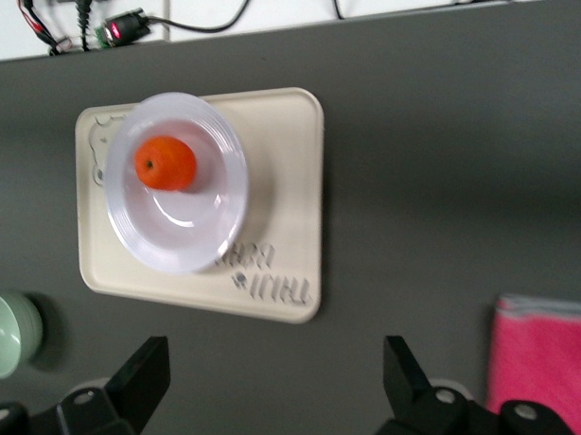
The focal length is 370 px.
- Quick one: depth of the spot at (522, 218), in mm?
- 346 millimeters.
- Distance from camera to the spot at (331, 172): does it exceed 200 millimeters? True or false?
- True.
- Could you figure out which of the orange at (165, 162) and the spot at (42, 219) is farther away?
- The spot at (42, 219).
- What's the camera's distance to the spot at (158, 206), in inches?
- 20 inches.
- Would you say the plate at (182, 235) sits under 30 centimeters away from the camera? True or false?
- False.
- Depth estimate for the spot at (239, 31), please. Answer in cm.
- 46 centimeters.
